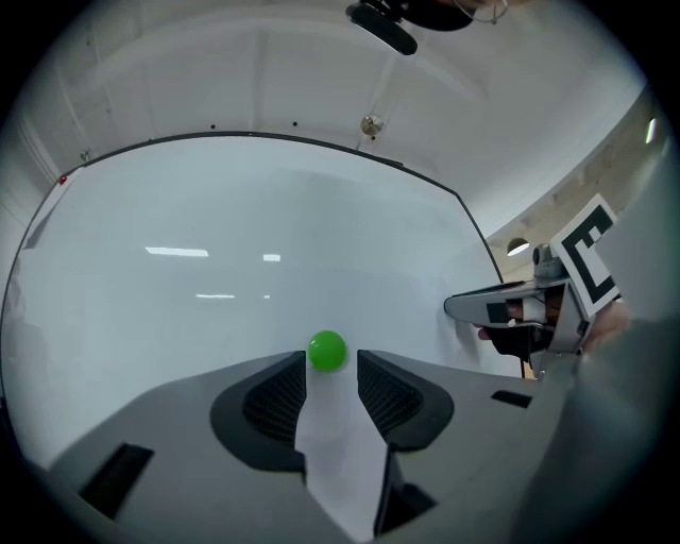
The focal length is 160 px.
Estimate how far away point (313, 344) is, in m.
0.112
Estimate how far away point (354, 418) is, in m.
0.101
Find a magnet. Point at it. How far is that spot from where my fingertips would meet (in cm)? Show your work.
Where the fingertips would meet: pixel (350, 345), depth ≈ 11.0 cm
Magnet: pixel (326, 350), depth ≈ 11.2 cm
Forward = object depth − fingertip depth = 11.2 − 11.0 = 0.2 cm
Right of the fingertips ≈ -1.7 cm
Down from the fingertips ≈ 0.5 cm
Straight-line distance = √(forward² + right² + down²) = √(0.2² + (-1.7)² + 0.5²) = 1.8 cm
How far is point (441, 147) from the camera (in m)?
1.902
